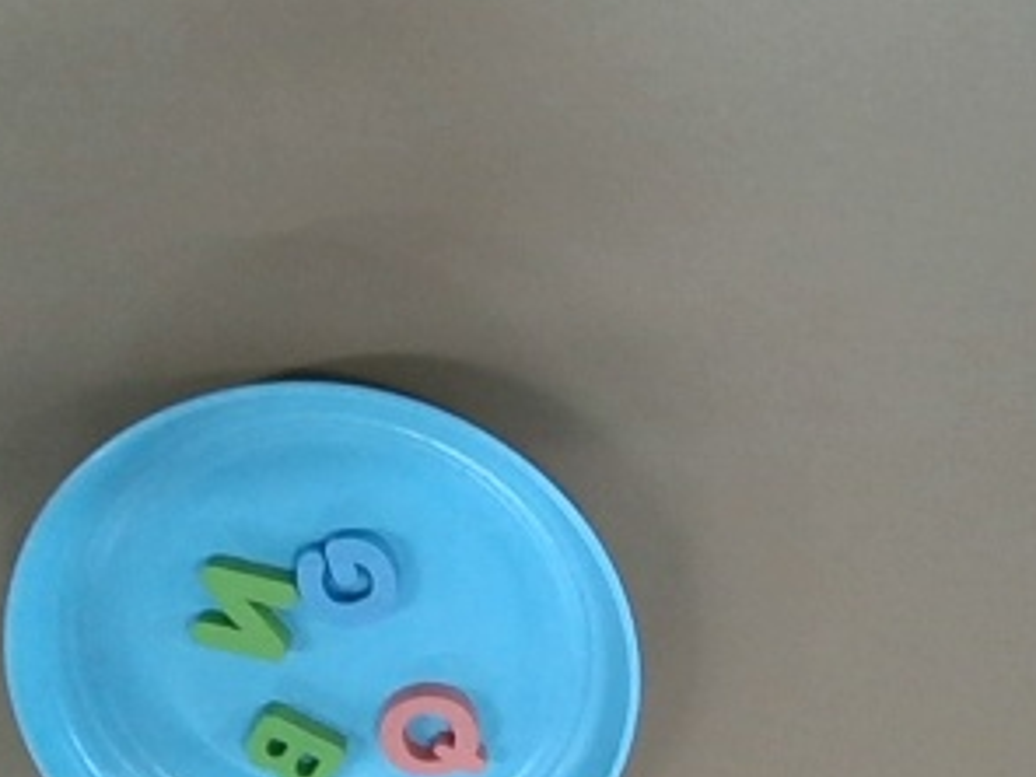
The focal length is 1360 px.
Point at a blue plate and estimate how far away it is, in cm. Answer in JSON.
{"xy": [323, 645], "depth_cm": 44.3}
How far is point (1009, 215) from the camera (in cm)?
38.7
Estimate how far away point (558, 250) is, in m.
0.398
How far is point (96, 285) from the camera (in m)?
0.407
